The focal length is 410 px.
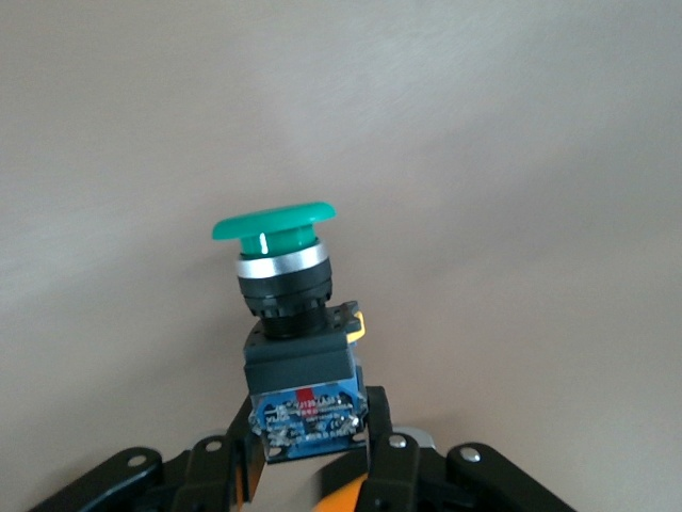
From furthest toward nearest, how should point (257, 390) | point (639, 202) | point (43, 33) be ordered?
point (639, 202) → point (43, 33) → point (257, 390)

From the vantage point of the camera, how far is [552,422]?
0.318 meters

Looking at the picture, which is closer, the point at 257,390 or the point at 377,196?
the point at 257,390

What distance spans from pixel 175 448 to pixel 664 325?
37.5cm

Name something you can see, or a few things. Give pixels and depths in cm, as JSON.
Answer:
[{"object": "button", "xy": [275, 229], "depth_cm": 11.7}]

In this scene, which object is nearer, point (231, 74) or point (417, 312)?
point (231, 74)

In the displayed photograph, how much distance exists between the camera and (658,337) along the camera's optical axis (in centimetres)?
30.4

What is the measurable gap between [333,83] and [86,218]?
0.179m

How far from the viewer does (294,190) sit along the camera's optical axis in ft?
0.873

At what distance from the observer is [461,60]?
252 millimetres

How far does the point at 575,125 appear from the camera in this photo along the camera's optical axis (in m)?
0.264

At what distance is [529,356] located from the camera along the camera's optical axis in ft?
0.994

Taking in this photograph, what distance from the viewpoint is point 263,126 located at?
0.256 metres

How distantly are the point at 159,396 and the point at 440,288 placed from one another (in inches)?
8.50

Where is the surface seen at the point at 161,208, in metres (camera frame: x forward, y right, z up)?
(0.265, -0.117, 0.032)

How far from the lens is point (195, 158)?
0.259 m

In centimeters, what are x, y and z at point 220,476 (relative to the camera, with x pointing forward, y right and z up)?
(10.0, -3.0, -5.3)

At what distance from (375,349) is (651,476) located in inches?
10.17
